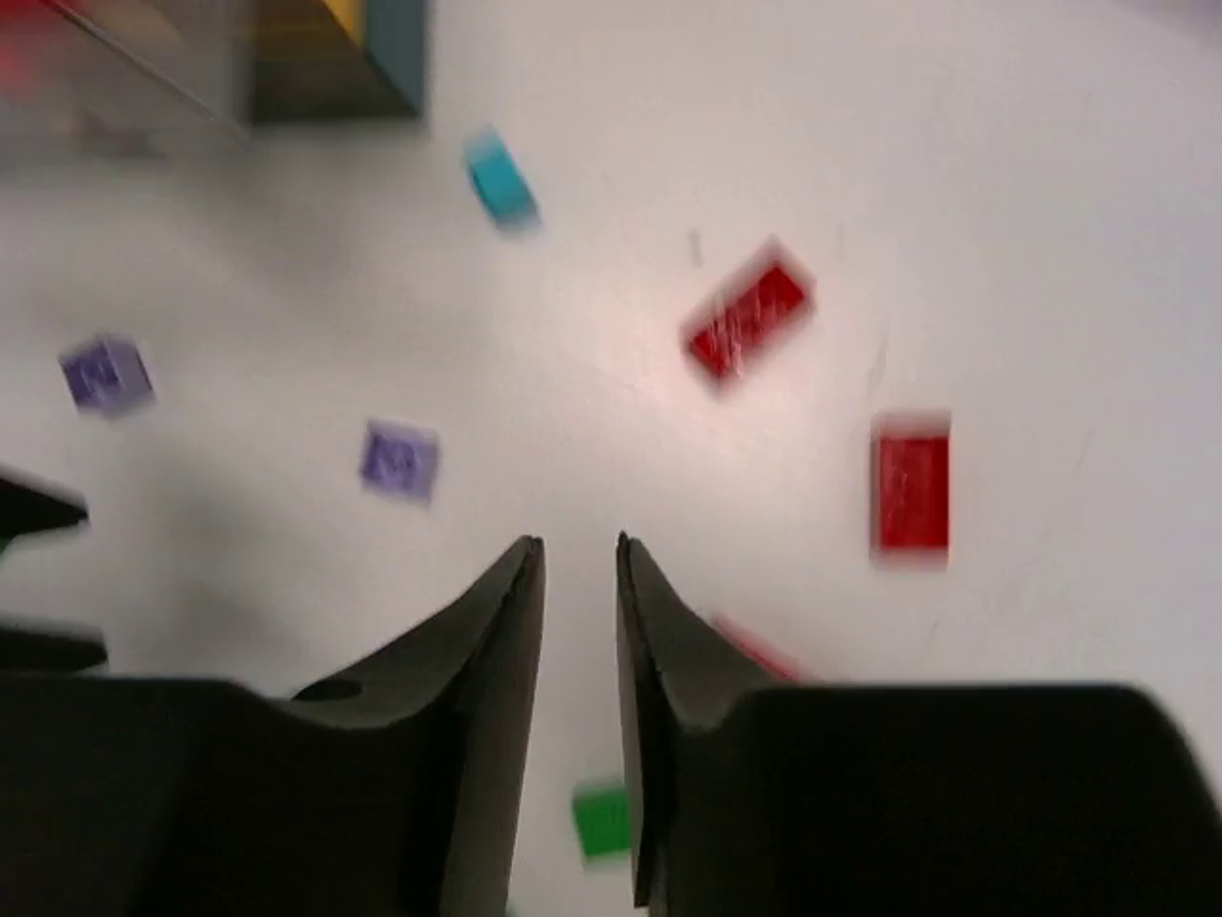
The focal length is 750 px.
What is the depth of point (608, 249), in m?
0.401
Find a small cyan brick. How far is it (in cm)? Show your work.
Pixel: (501, 182)
Edge pixels: (478, 195), (520, 172)
Span in pixels = √((520 − 478)² + (195 − 172)²) = 48 px
Physical span ≈ 2.4 cm
Distance from the camera = focal length × physical span / span in pixels = 750 × 2.4 / 48 = 37.5 cm
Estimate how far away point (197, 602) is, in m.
0.421
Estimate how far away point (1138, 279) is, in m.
0.371
